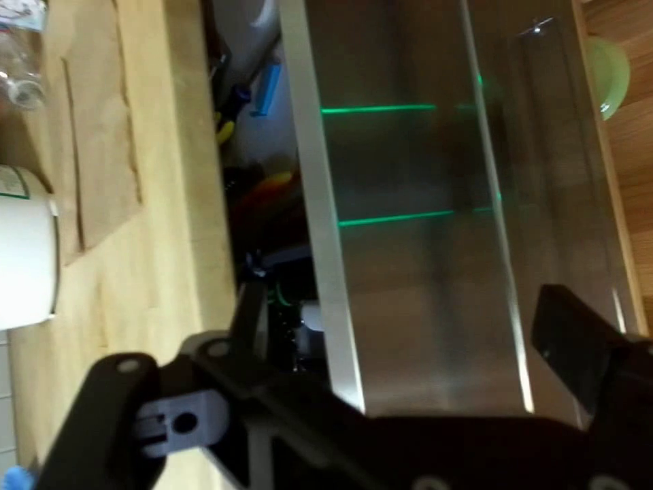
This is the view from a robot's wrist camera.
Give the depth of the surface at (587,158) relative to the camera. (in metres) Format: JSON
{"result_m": 0.656}

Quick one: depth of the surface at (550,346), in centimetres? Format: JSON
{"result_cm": 15.2}

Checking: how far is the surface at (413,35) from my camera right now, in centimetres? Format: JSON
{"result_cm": 46.4}

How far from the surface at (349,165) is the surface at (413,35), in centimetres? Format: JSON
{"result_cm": 16.5}

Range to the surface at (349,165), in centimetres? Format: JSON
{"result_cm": 38.6}

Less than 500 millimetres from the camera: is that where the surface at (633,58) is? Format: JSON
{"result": false}

